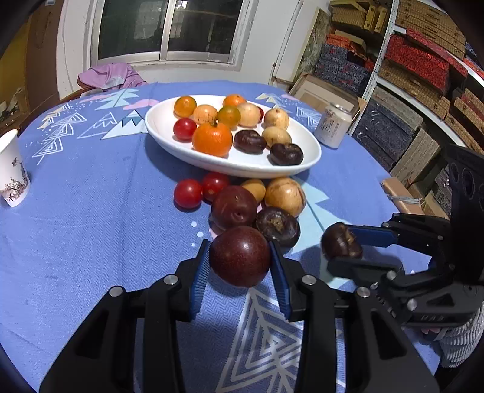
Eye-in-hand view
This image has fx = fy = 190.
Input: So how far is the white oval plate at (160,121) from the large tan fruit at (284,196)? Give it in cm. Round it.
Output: about 20 cm
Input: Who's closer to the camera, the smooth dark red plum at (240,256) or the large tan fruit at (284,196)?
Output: the smooth dark red plum
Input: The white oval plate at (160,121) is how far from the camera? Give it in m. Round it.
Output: about 0.23 m
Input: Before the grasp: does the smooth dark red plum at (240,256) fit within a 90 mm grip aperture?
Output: yes
